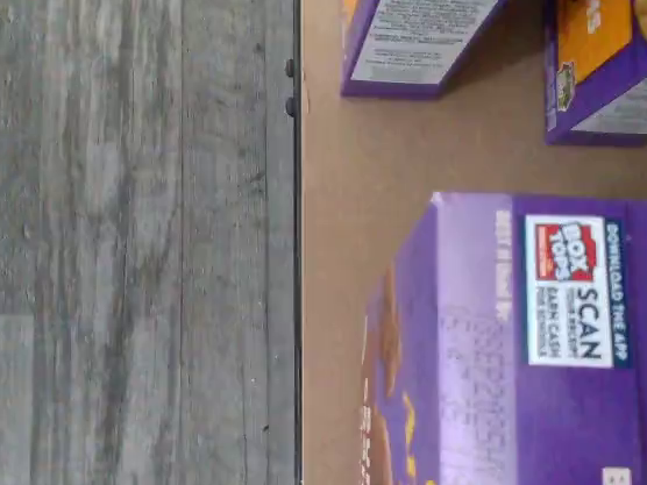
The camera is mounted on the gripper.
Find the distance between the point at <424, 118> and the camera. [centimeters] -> It's roughly 34.9 centimeters from the lens.
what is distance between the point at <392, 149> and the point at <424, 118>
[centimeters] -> Looks like 2.3 centimeters.
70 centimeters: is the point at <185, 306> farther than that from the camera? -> no
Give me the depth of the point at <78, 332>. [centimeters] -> It's 38.3 centimeters away.
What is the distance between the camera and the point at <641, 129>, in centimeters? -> 32.8 centimeters from the camera.
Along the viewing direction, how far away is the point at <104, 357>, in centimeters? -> 38.2 centimeters, roughly.
